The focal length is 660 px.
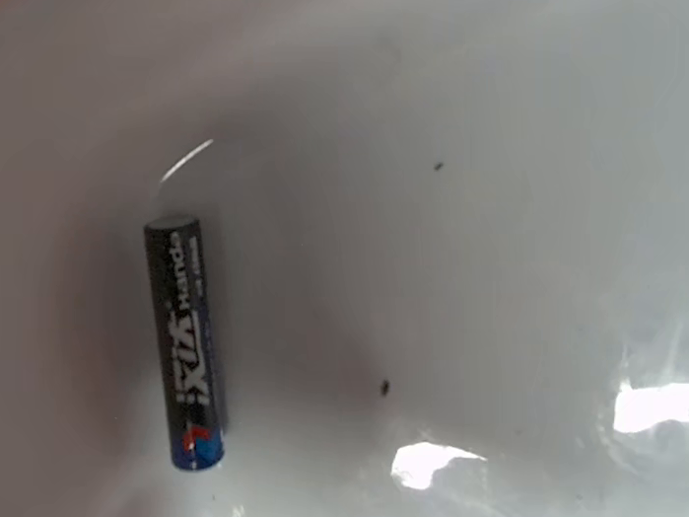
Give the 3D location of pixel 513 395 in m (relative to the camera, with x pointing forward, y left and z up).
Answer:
(0.117, -0.027, -0.021)

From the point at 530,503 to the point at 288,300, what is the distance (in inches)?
2.05

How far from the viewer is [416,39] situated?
0.330 feet

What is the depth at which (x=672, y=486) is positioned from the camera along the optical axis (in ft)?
0.384

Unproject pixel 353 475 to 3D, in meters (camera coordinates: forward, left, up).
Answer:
(0.126, -0.001, -0.036)

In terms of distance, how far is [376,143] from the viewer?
0.107 m

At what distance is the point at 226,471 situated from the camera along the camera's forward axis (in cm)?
12.9

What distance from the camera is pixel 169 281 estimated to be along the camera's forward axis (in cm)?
11.1

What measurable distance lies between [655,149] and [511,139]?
2.0cm

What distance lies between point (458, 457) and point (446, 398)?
11mm

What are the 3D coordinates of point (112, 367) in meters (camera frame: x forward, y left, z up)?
(0.120, 0.043, -0.018)

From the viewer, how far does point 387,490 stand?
125 mm

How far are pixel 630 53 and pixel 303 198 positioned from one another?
2.07 inches

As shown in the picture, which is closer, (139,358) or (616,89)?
(616,89)

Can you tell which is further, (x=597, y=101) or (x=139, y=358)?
(x=139, y=358)

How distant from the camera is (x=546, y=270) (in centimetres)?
10.9

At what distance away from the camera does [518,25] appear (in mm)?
98

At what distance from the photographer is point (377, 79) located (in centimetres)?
10.4

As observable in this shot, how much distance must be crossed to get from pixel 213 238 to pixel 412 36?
0.153ft
